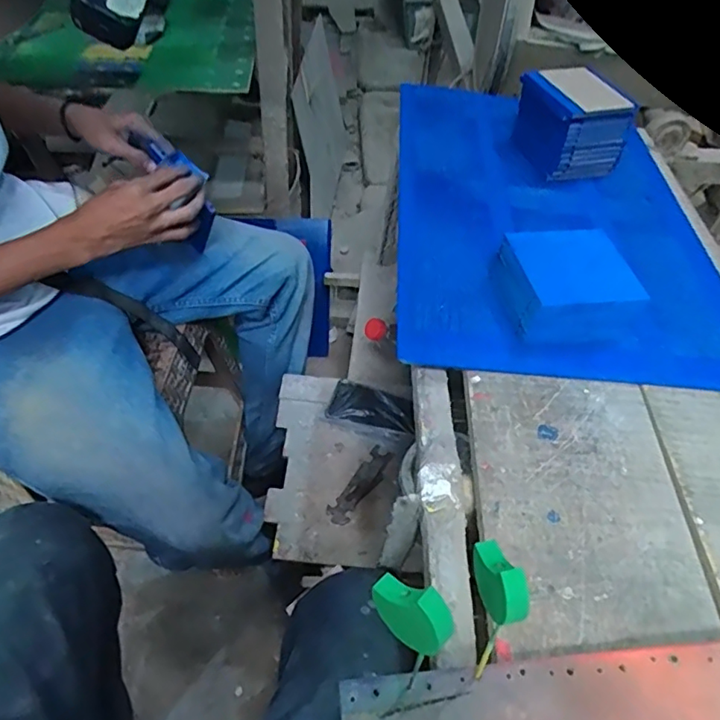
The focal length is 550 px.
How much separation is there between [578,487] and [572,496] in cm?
1.1

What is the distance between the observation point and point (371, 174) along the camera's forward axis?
6.009 ft

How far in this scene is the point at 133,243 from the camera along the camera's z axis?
627mm

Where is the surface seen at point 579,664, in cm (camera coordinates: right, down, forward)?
(14.7, 20.4, 36.7)

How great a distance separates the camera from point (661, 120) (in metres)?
1.060

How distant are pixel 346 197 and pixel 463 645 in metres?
1.682

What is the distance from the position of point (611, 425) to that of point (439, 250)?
0.271 meters

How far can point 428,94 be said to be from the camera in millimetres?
934

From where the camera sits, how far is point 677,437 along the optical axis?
0.512 metres

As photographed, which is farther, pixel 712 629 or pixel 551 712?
pixel 712 629

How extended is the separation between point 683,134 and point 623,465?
0.871m

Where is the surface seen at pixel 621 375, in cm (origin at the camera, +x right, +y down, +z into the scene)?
(27.0, 1.6, 56.4)

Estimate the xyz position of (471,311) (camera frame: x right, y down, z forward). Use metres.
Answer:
(0.120, -0.053, 0.589)

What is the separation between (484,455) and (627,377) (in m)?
0.194

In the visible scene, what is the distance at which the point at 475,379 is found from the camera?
0.542 metres

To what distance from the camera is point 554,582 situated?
0.418m

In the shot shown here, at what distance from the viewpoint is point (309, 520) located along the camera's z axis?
2.569 feet

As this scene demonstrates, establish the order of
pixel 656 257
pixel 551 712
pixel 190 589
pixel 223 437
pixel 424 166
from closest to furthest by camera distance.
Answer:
pixel 551 712
pixel 656 257
pixel 424 166
pixel 190 589
pixel 223 437

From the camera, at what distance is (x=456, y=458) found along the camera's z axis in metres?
0.511

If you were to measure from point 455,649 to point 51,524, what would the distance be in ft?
1.225

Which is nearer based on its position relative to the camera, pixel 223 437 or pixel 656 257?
pixel 656 257

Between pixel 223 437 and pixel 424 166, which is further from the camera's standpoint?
pixel 223 437

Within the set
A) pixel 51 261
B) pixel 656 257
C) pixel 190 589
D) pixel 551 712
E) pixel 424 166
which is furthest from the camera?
pixel 190 589
